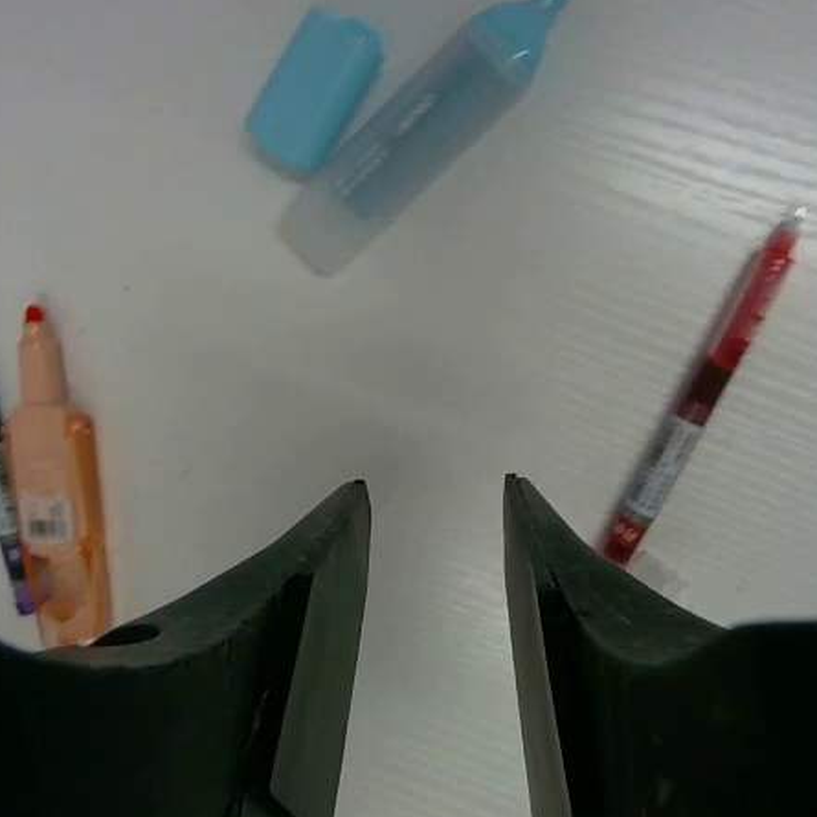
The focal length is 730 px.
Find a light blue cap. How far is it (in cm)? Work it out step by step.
Pixel: (324, 74)
Edges: (274, 157), (357, 18)
Apparent size = √((357 − 274)² + (157 − 18)²) = 162 px
True size ≈ 4.3 cm
Distance = focal length × true size / apparent size = 730 × 4.3 / 162 = 19.4 cm
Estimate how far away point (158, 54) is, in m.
0.212
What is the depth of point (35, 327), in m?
0.222
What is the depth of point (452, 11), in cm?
20.2
